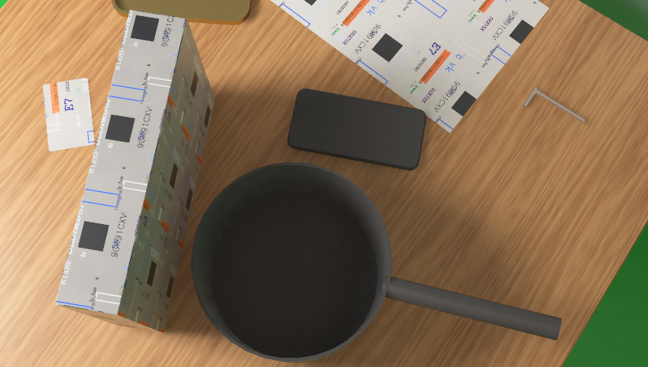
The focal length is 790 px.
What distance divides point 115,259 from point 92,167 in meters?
0.086

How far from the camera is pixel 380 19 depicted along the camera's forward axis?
0.978m

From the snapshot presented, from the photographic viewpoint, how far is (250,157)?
931mm

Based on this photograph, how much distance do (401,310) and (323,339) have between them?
0.306 feet

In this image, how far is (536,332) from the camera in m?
0.746

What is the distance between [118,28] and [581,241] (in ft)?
2.003

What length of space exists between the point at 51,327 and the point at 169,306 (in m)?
0.133

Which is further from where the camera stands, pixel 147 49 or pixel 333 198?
pixel 333 198

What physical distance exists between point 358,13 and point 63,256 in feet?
1.501

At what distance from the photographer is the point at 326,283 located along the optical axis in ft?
2.918

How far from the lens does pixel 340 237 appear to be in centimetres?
90.3

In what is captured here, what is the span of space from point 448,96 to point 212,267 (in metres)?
0.346

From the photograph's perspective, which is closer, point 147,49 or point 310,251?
point 147,49

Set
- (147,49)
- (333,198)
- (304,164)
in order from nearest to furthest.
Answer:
(147,49), (304,164), (333,198)

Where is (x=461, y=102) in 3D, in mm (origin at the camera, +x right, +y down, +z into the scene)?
(165, -98, 951)

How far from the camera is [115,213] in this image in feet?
2.278

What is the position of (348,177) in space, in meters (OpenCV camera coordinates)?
(0.029, -0.008, 0.926)

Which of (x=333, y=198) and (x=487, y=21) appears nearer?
(x=333, y=198)

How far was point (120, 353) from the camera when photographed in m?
0.871

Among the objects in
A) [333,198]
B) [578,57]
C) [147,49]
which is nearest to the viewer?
[147,49]

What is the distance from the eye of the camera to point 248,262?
2.935 feet

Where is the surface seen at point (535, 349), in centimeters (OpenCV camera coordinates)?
(23.5, 18.5, 87.7)

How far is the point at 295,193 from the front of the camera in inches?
35.98
